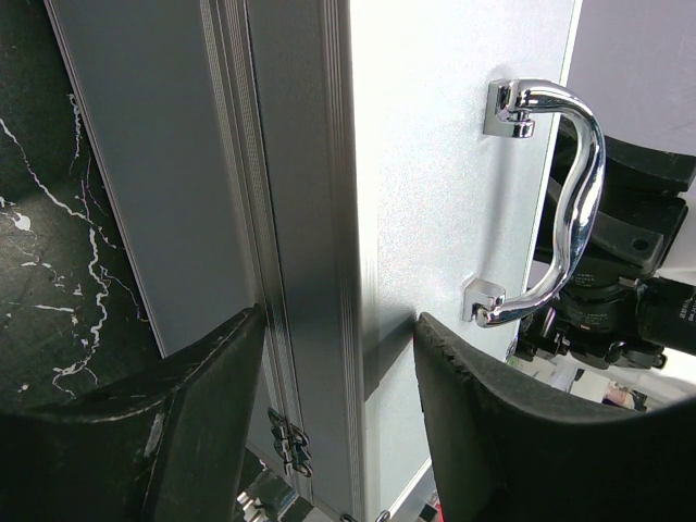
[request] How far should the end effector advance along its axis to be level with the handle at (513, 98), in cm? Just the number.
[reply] 4.2
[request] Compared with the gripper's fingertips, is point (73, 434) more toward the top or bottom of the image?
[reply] bottom
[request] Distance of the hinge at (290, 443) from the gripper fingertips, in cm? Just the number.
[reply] 6.1
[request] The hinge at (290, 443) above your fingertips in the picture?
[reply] no
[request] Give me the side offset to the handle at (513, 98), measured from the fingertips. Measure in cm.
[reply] right 5.5
